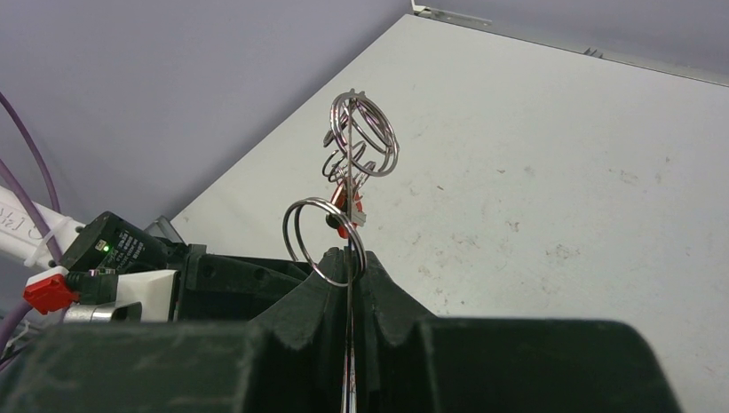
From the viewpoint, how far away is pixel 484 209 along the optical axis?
54.8cm

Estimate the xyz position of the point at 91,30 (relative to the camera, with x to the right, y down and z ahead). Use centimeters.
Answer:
(-38.6, -24.9, 53.3)

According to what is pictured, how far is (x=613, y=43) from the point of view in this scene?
0.65m

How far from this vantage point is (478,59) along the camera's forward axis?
0.74m

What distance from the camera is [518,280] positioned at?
0.48m

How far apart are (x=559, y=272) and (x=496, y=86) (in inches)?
14.22

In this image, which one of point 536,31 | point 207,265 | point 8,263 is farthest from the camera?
point 536,31

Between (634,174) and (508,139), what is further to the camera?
(508,139)

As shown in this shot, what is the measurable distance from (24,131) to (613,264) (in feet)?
2.62

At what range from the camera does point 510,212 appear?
0.53 meters

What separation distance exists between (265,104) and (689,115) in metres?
0.70

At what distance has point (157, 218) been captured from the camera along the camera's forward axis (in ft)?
2.43

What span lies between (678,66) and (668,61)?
0.02 metres

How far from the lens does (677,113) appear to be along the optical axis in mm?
542

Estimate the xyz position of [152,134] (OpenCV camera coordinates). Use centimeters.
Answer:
(-36.9, -12.5, 65.9)

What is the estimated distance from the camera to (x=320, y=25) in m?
0.78

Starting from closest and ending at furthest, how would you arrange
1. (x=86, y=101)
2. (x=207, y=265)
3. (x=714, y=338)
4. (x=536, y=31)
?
(x=207, y=265) → (x=714, y=338) → (x=86, y=101) → (x=536, y=31)

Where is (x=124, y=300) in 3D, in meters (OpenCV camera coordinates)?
(-0.140, 0.055, 0.220)

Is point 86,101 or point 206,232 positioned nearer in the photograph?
point 86,101

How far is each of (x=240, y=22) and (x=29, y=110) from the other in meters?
0.35

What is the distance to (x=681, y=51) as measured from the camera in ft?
1.93

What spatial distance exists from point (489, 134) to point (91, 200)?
0.67 m

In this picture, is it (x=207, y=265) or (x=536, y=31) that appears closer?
(x=207, y=265)
